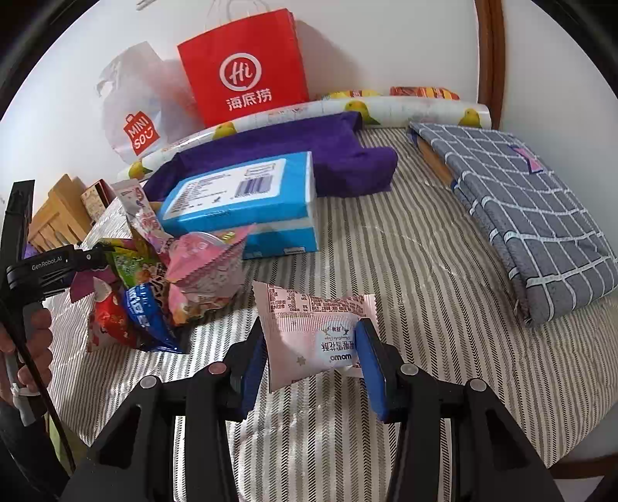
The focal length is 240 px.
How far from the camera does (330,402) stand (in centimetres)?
12.6

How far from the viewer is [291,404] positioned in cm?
12.8

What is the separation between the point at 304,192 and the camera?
169mm

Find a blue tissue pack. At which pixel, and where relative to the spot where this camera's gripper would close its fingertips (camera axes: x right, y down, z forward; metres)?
[243,201], offset (-0.055, -0.084, 0.043)

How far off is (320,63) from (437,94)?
277 millimetres

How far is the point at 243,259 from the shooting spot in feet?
0.688

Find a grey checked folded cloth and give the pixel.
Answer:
(522, 216)

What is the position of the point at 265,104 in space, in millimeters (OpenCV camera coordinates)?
(-98, -316, 391)

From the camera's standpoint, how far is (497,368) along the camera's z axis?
11.4cm

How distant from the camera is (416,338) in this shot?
143 mm

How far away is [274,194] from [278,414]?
6.01 inches

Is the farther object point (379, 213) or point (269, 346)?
point (379, 213)

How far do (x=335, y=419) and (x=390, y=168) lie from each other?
0.234 meters

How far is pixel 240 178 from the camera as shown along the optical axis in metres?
0.196

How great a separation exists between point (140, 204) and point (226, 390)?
0.572 ft

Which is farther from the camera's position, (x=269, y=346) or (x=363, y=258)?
(x=363, y=258)

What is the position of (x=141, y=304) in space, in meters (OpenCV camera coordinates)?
(-0.129, 0.031, 0.142)

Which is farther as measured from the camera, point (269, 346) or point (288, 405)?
point (288, 405)

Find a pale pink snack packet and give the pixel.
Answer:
(313, 332)

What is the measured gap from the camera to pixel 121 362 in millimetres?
155
